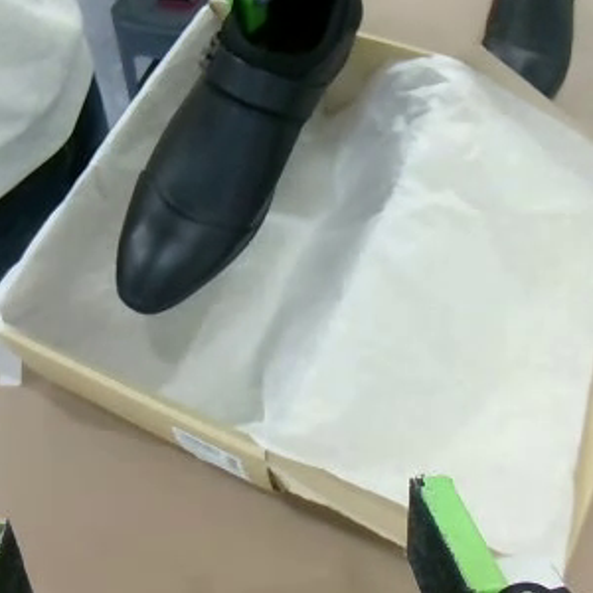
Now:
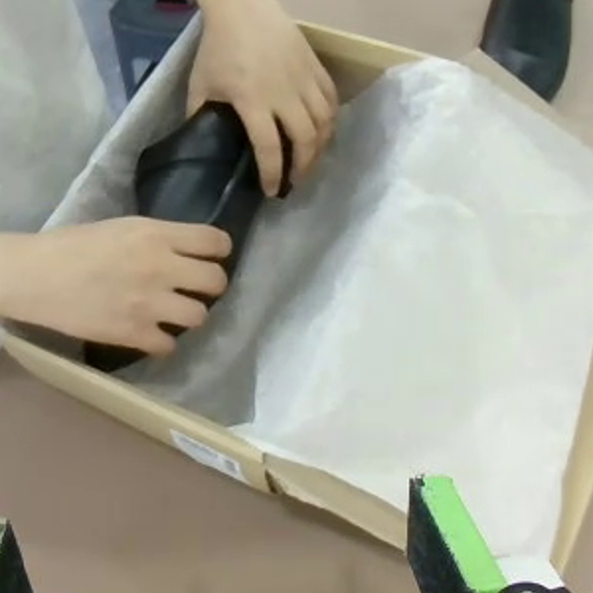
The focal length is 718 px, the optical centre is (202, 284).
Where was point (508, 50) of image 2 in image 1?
[511, 47]
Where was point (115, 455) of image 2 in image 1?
[117, 453]
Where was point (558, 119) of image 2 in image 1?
[561, 116]
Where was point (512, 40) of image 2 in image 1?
[515, 37]
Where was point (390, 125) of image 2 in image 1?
[393, 123]
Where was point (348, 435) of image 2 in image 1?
[351, 433]
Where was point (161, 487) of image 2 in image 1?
[163, 485]
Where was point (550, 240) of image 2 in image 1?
[553, 237]
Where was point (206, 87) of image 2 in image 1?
moved
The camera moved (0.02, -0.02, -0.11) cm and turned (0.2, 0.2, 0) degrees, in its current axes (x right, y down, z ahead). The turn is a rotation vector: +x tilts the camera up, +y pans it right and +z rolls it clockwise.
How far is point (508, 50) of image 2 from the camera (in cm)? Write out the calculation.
Same point in image 1: (511, 47)
Lens distortion: too large to triangulate
Depth: about 59.5 cm
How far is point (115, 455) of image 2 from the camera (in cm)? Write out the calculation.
Same point in image 1: (117, 453)
Lens distortion: small
Without the rotation = (117, 453) rotated by (-0.2, -0.2, 0) degrees = (114, 456)
Parallax in x = 114 - 115 = -1 px, too small to triangulate
Depth: about 54.1 cm
